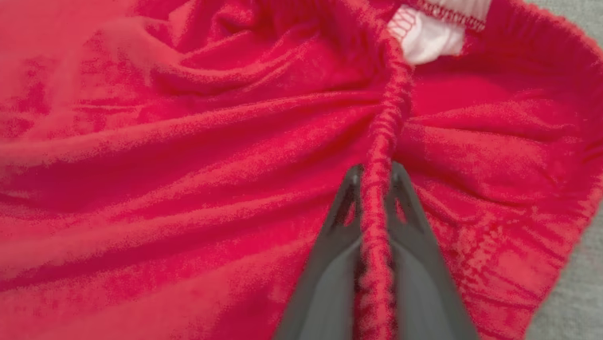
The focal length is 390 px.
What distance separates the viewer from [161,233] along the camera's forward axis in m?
0.11

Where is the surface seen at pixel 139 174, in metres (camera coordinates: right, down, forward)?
(-0.045, 0.001, 0.117)

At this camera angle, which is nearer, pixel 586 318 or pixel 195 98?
pixel 586 318

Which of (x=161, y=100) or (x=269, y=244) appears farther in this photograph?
(x=161, y=100)

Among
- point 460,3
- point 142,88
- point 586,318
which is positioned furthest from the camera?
point 142,88

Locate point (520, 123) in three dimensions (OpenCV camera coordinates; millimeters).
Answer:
(64, -13, 107)

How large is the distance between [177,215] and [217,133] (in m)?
0.02

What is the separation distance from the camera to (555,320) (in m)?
0.09

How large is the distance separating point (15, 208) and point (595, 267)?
158 millimetres

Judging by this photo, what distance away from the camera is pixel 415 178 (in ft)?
0.36

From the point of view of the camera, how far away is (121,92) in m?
0.13

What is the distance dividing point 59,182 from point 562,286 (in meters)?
0.14

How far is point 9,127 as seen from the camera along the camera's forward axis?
13.3cm

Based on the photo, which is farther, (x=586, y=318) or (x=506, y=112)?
(x=506, y=112)

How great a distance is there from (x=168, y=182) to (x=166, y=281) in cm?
2.7

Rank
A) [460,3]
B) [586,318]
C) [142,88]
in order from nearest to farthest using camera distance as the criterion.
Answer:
[586,318] < [460,3] < [142,88]

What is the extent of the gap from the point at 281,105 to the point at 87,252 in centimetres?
6.2

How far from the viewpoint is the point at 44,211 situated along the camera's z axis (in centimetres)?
12.3

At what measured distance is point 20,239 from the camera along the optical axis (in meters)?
0.12

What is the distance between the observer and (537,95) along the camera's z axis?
112 mm

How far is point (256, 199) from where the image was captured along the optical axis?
110 mm

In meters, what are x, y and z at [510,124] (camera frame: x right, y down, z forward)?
(0.061, -0.013, 0.108)
